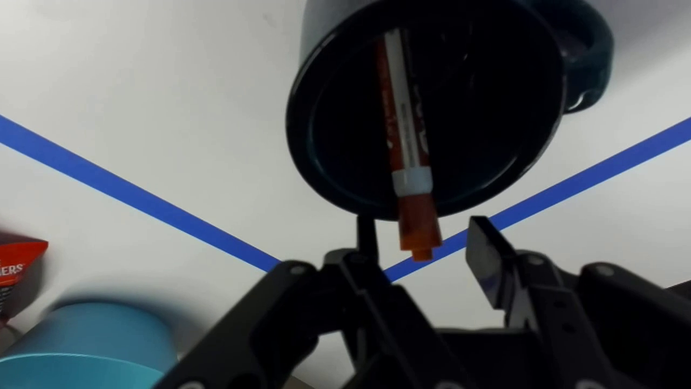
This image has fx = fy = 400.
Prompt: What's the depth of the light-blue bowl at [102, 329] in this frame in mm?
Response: The depth is 367 millimetres.

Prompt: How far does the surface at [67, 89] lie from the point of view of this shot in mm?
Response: Somewhere near 231 millimetres.

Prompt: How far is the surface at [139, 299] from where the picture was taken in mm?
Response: 408 millimetres from the camera.

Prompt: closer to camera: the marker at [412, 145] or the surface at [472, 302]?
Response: The marker at [412, 145] is nearer the lens.

